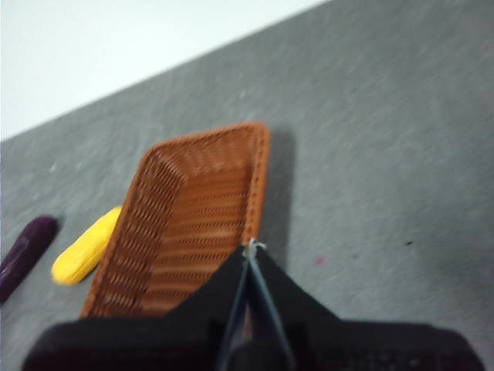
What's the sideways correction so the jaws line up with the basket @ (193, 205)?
7.9 cm left
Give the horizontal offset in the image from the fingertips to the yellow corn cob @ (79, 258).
22.7 cm left
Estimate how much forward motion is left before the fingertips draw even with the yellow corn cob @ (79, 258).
27.9 cm
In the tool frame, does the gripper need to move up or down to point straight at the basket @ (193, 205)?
down
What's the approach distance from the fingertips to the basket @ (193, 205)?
30.8 cm
